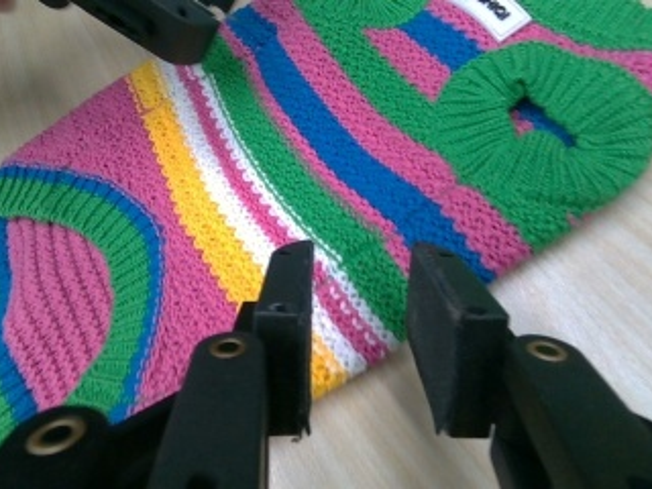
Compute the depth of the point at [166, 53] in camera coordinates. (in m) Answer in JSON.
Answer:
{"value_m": 0.15}
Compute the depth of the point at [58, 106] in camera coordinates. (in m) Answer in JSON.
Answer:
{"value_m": 0.21}
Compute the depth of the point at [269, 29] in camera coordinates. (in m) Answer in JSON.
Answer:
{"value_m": 0.18}
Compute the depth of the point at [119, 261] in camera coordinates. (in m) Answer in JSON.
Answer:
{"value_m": 0.16}
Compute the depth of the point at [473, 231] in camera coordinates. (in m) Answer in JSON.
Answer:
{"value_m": 0.13}
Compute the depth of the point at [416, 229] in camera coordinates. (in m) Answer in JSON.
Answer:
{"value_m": 0.13}
